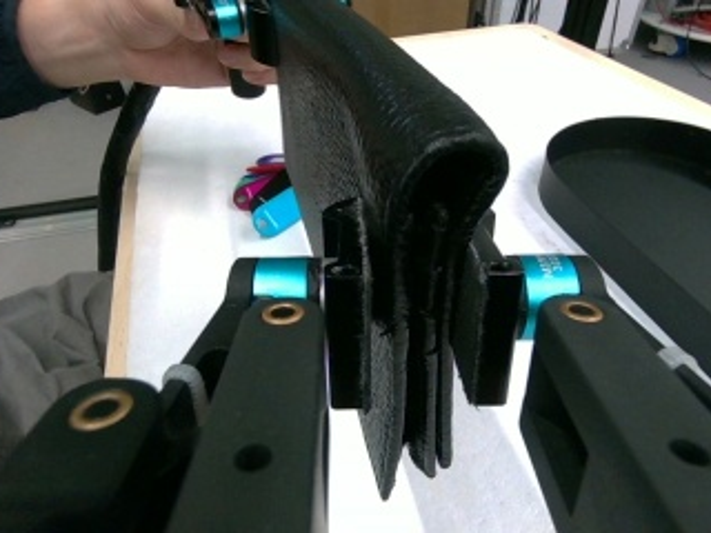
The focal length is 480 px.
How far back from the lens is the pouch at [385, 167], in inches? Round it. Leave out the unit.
3
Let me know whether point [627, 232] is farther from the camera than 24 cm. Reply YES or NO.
YES
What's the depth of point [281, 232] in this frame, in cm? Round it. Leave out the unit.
33
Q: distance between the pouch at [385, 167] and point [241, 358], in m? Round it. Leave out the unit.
0.04
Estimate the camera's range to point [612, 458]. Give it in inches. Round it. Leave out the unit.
2
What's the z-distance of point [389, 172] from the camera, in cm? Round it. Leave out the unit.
9
